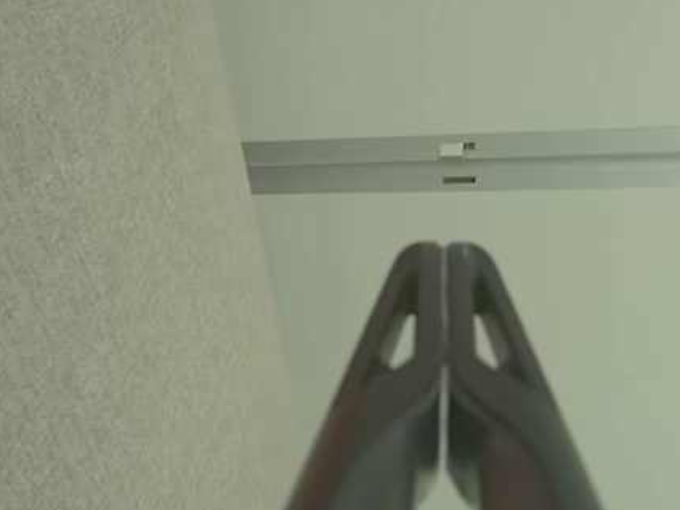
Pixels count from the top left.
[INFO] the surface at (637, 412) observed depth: 39 inches
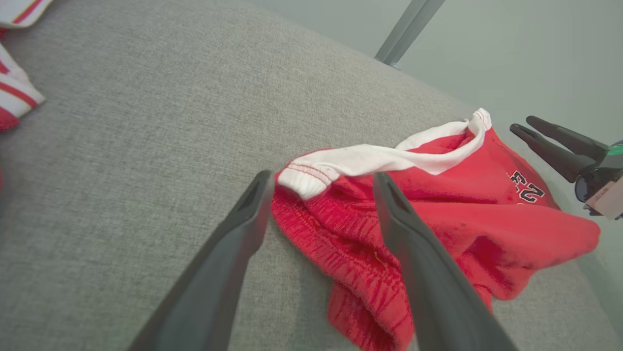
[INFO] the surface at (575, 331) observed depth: 7 inches
